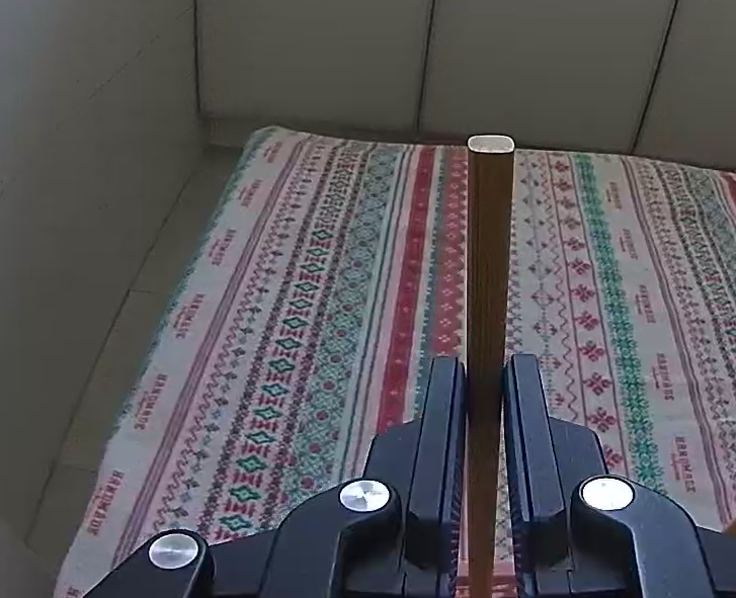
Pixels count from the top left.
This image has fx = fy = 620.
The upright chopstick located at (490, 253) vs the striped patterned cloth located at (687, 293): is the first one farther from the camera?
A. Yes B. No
B
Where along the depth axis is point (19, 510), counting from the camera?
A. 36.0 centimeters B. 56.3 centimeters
B
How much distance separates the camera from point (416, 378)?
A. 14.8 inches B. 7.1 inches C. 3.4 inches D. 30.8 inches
A
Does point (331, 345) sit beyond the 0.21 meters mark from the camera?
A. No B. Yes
B
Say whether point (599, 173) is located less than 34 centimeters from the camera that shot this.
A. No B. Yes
A
